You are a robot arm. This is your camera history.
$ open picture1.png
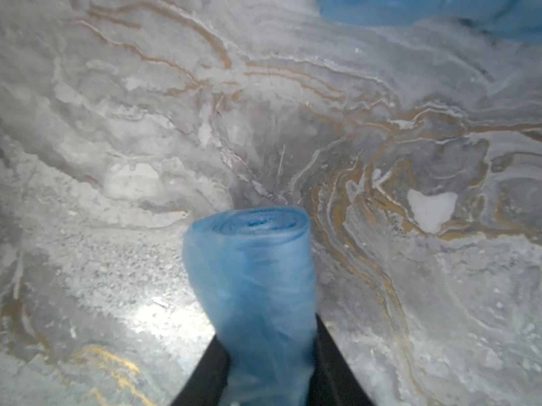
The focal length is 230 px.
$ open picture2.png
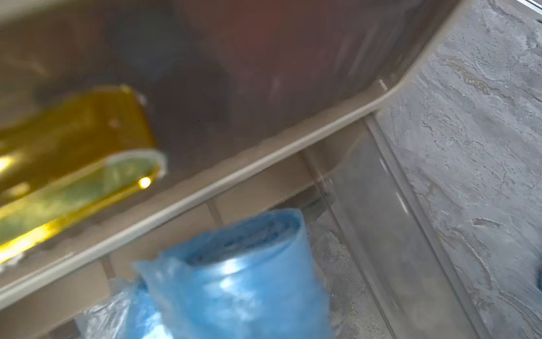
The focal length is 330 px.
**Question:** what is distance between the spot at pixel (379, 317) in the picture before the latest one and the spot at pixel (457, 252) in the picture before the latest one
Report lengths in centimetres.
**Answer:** 4.4 cm

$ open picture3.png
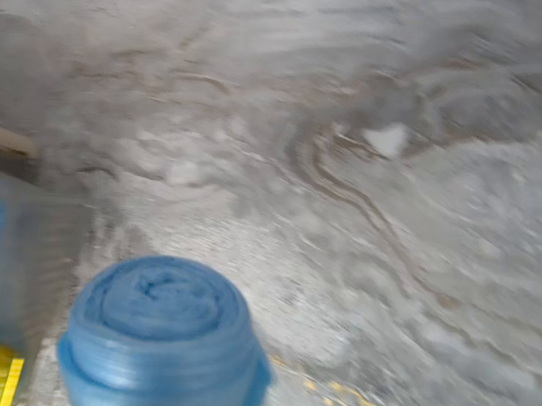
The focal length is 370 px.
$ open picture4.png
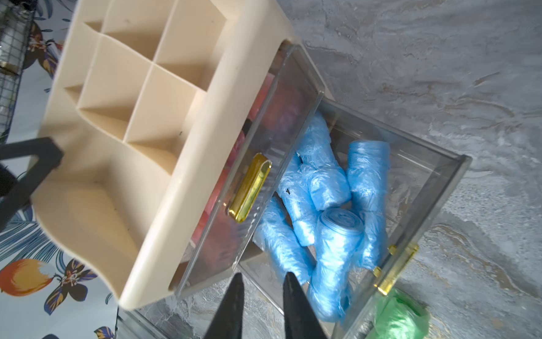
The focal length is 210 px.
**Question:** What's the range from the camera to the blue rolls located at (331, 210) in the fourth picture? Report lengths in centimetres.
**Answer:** 19.3 cm

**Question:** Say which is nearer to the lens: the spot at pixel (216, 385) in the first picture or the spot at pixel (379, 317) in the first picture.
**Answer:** The spot at pixel (216, 385) in the first picture

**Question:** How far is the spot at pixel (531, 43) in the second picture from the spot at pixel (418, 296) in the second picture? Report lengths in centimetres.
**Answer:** 26.7 cm

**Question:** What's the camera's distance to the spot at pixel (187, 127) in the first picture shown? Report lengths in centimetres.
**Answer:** 9.5 cm

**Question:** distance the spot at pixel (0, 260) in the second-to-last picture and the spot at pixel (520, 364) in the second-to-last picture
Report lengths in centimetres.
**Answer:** 26.9 cm

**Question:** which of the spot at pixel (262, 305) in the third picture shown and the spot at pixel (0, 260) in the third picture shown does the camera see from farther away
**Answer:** The spot at pixel (262, 305) in the third picture shown

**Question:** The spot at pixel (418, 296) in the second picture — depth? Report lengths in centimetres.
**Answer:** 24.3 cm

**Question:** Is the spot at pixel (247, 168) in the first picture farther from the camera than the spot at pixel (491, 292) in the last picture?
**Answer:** Nope

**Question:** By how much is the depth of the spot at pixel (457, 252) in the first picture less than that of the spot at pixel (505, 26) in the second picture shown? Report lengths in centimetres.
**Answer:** 22.6 cm

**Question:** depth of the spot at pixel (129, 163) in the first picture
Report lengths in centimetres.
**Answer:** 9.7 cm

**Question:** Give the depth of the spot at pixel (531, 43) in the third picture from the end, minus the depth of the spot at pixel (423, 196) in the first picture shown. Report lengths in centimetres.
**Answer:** 22.7 cm

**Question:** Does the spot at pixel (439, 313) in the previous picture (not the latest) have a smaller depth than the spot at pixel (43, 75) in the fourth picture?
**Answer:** Yep

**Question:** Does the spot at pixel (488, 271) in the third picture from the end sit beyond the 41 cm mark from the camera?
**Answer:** Nope

